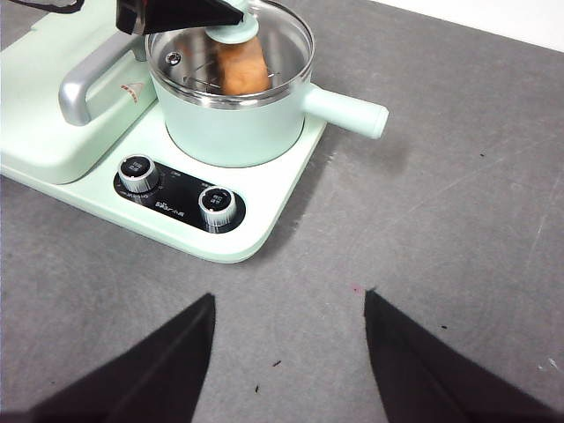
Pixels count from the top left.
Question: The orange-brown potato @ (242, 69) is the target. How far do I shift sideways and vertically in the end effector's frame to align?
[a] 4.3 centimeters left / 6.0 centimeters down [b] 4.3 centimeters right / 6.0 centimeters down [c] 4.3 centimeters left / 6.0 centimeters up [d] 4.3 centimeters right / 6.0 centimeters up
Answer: [c]

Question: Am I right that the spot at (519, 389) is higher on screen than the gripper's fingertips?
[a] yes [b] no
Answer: [b]

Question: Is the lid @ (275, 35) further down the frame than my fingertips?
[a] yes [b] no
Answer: [b]

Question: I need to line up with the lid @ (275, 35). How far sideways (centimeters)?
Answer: 1.4 centimeters left.

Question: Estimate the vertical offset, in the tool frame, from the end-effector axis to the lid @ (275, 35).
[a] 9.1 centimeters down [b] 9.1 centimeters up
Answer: [b]

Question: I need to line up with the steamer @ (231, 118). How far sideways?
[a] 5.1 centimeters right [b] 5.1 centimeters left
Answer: [b]

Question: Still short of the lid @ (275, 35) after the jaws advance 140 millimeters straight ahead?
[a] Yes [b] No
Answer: [a]

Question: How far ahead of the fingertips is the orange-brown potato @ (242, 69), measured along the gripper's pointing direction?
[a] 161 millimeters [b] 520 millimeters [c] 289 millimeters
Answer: [c]

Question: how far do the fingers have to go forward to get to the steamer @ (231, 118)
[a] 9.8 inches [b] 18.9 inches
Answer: [a]

